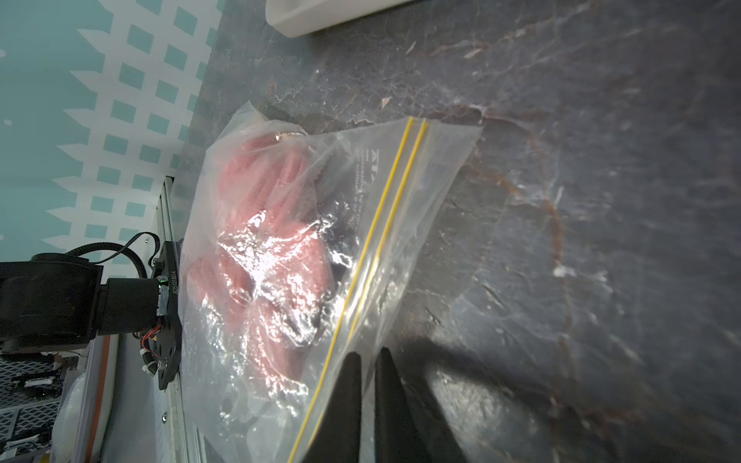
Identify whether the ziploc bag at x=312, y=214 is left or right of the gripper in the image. left
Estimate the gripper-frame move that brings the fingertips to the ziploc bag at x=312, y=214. left: 2.6 centimetres, up: 3.5 centimetres, forward: 5.3 centimetres
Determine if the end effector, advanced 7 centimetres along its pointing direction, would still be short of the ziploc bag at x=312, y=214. no
